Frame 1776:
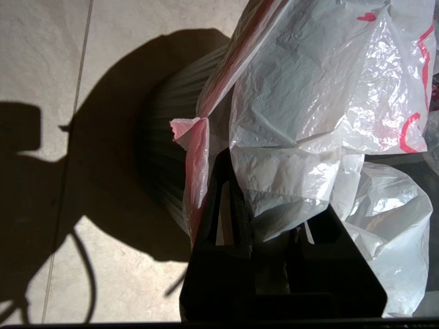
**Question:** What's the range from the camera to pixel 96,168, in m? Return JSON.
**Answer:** {"result_m": 0.350}

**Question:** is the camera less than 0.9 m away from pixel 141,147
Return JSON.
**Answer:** {"result": true}

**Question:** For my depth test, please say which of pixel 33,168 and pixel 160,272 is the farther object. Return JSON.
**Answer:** {"result": "pixel 160,272"}

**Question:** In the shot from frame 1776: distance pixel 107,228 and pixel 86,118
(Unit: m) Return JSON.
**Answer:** {"result_m": 0.130}

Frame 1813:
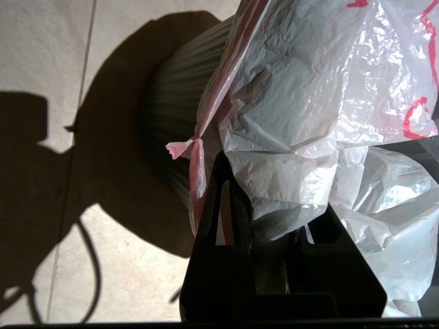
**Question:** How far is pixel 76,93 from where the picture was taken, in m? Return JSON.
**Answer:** {"result_m": 0.340}

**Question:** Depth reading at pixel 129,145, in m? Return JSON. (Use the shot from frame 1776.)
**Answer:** {"result_m": 0.365}

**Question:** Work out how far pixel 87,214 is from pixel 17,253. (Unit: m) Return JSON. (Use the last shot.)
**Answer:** {"result_m": 0.078}

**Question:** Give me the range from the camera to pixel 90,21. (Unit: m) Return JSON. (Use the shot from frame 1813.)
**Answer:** {"result_m": 0.343}

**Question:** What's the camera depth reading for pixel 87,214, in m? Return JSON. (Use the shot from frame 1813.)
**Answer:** {"result_m": 0.350}

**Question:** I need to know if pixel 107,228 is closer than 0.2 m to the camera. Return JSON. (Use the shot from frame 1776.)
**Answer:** {"result": false}

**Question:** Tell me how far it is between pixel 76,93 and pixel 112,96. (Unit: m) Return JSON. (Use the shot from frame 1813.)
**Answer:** {"result_m": 0.037}

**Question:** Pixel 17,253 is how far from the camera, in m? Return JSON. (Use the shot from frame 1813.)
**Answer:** {"result_m": 0.324}

